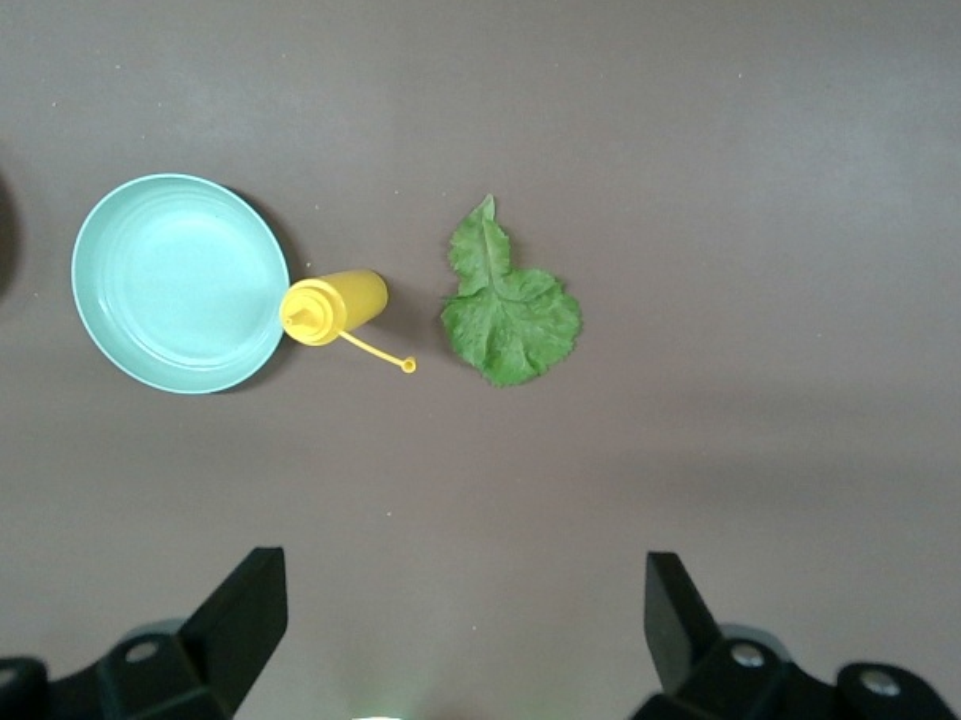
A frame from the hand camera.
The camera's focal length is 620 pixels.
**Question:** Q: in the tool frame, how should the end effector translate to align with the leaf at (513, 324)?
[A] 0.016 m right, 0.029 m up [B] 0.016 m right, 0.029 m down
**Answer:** [A]

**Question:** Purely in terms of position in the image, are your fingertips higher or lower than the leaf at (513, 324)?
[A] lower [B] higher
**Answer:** [A]

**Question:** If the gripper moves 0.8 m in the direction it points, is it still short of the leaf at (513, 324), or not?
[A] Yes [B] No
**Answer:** [B]

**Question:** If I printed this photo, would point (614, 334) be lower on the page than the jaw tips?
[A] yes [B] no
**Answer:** [B]

